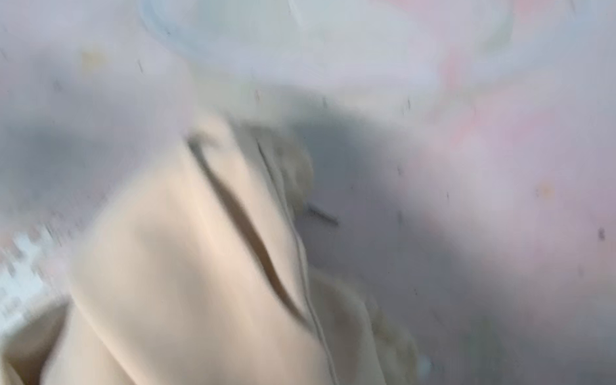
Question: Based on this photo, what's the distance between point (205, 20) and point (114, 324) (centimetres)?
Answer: 22.8

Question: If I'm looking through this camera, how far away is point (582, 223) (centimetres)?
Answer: 22.5

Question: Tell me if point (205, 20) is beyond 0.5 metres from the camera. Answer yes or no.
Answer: No

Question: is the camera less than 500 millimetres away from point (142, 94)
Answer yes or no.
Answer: Yes

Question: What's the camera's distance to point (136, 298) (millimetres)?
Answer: 149

